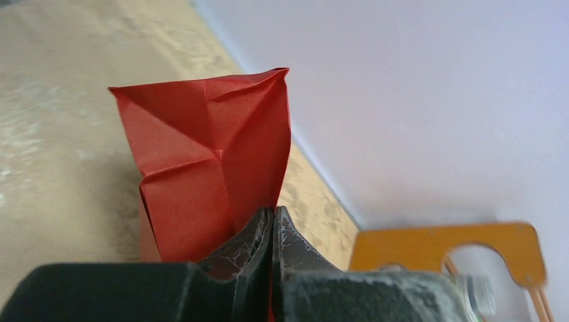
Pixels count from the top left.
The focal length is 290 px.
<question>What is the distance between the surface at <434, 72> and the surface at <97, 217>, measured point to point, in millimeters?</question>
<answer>That's roughly 427 mm.</answer>
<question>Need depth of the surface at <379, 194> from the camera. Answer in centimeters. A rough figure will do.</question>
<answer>The surface at <379, 194> sits about 58 cm away.</answer>
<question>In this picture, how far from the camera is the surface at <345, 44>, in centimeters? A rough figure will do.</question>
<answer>40 cm or so.</answer>
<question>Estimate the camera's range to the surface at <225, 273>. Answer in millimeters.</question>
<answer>Roughly 68 mm.</answer>
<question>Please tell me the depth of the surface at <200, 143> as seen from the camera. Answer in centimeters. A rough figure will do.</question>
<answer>It's about 15 cm away.</answer>
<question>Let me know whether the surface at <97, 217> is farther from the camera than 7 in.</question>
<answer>Yes</answer>
